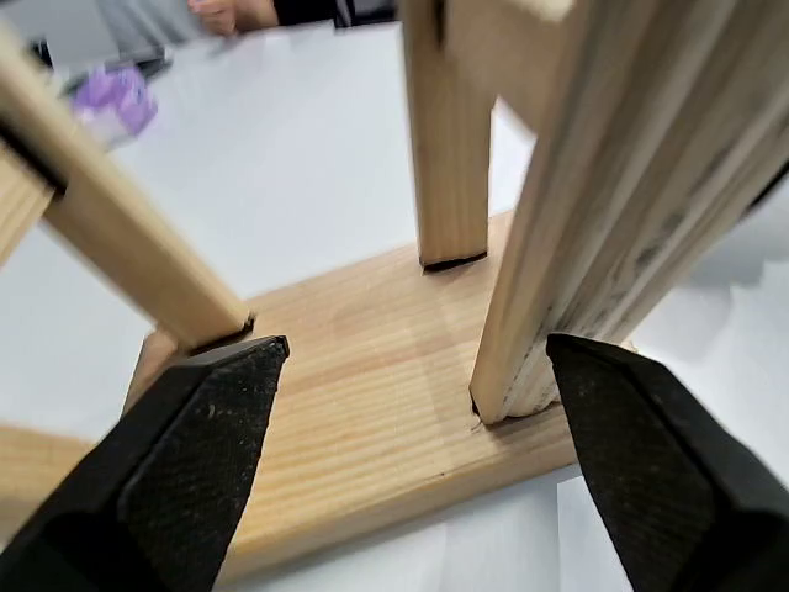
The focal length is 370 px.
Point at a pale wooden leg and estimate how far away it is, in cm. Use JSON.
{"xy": [450, 114], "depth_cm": 14.5}
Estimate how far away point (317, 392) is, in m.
0.164
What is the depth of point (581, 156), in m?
0.061
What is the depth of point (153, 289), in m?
0.168
